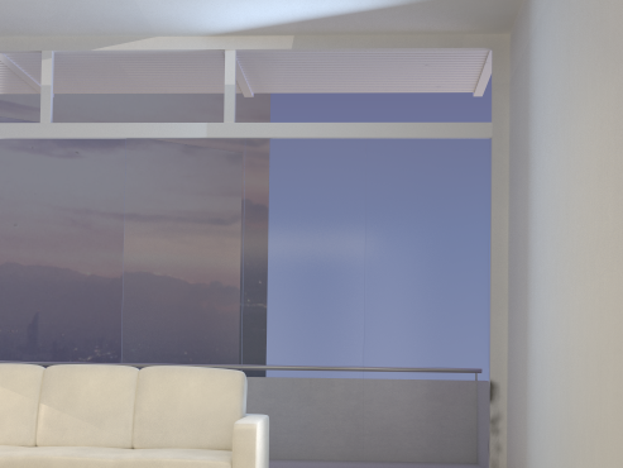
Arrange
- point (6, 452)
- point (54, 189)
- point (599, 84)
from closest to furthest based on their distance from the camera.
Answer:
point (599, 84), point (6, 452), point (54, 189)

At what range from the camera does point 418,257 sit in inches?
358

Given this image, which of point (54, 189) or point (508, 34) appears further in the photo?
point (54, 189)

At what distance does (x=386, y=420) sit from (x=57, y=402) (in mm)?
3245

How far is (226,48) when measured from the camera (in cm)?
937

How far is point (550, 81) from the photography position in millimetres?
7026

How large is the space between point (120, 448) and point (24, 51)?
14.2 feet

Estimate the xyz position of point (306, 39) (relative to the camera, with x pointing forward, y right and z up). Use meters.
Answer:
(9.34, -0.04, 1.58)

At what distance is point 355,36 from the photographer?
932 cm

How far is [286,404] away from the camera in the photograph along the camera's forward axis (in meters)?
9.02

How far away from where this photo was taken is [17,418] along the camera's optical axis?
651 cm

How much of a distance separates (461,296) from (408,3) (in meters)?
2.33

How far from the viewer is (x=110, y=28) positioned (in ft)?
30.2

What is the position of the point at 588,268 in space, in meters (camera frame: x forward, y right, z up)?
(5.64, 1.38, -0.18)

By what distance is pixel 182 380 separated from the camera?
657 cm

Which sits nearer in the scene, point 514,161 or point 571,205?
point 571,205

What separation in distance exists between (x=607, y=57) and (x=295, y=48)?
4352 mm

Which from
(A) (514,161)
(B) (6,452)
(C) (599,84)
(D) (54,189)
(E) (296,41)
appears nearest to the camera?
(C) (599,84)

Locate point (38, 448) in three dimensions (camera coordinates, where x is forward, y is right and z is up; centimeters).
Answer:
(617, -153, -120)

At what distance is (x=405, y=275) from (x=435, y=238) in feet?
1.26

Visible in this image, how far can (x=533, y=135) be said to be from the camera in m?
7.69

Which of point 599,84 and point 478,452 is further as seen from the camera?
point 478,452

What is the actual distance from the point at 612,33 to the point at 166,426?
3.24m
